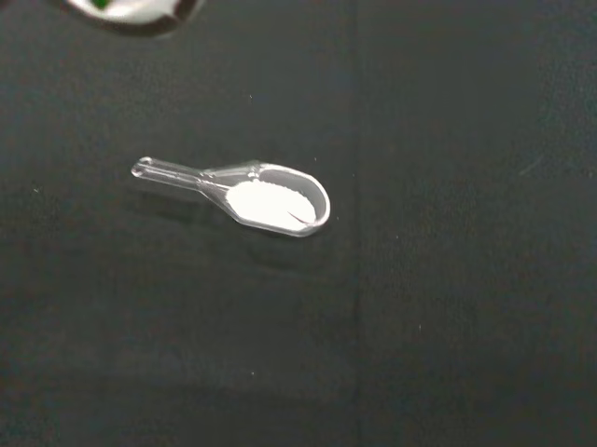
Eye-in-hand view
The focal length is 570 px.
| distance from camera to the point at column 48, row 344 | 26 centimetres |
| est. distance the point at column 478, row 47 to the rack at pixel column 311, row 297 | not in this picture |
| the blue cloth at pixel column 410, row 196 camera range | no blue cloth in view |
| farther object (the point at column 73, row 261 | the point at column 503, row 146) | the point at column 503, row 146 |
